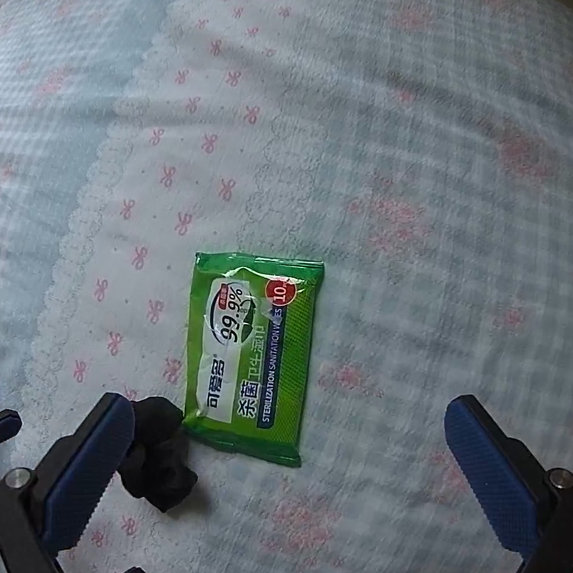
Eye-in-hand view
(1) If the black scrunchie were pushed a little toward the left edge of the frame, would it get farther from the centre?
Solution: Yes
(2) After turning the image a quarter turn counterclockwise, would the green wipes packet at 250,312 sit above or below the black scrunchie?
Solution: Above
